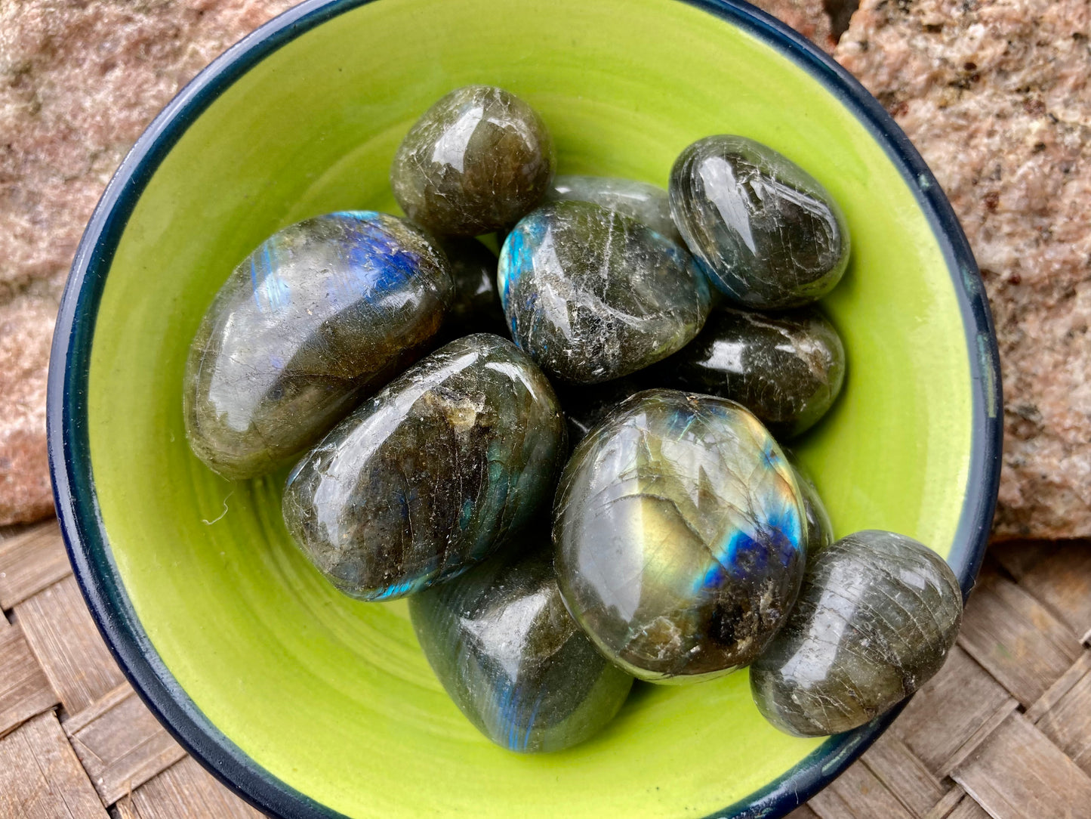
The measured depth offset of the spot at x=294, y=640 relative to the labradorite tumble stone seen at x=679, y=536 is 3 centimeters.
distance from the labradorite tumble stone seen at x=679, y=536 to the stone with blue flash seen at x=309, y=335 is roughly 5 centimeters
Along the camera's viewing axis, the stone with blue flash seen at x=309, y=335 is 15 centimeters out.
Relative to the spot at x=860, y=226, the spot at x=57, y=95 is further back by 3 centimeters.
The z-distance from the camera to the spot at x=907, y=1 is 18 centimeters.
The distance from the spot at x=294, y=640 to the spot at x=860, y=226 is 10 centimeters.
